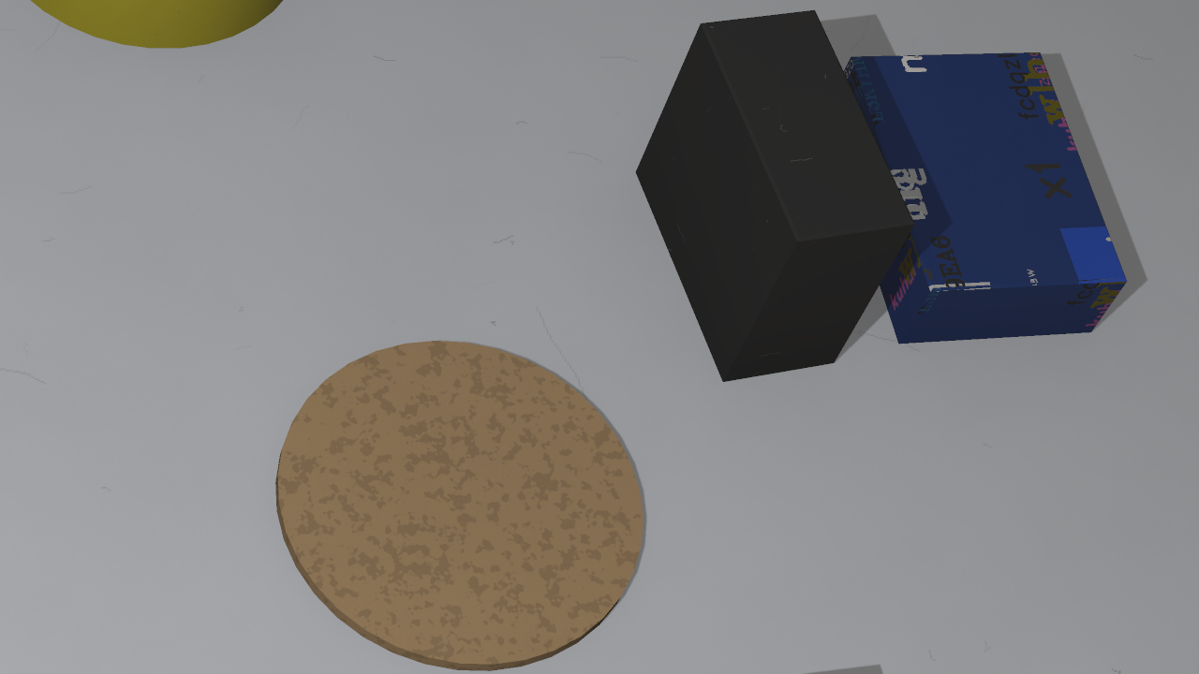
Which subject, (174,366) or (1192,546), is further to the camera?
(1192,546)

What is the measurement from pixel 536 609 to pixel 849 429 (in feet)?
0.403

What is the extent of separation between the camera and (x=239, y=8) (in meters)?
0.866

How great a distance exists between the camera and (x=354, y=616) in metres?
0.772

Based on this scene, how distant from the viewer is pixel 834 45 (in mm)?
938

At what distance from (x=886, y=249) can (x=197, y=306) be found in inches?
7.79

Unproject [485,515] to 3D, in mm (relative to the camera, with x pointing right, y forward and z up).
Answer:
(-32, 800, -50)

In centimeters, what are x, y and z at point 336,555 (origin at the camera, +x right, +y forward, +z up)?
(-7.2, 78.1, -6.0)

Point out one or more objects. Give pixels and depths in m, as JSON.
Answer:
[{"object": "box", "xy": [771, 195], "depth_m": 0.802}]

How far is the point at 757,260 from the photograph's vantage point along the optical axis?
0.816 meters

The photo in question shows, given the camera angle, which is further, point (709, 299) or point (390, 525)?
point (709, 299)

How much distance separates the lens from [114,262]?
82.0 centimetres

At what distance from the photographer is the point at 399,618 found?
775mm

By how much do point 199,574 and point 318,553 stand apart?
3.2 centimetres

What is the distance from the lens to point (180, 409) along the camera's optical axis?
799 millimetres

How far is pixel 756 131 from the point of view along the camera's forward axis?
0.809 meters

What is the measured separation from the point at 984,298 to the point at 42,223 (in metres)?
0.280

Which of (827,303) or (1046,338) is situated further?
(1046,338)
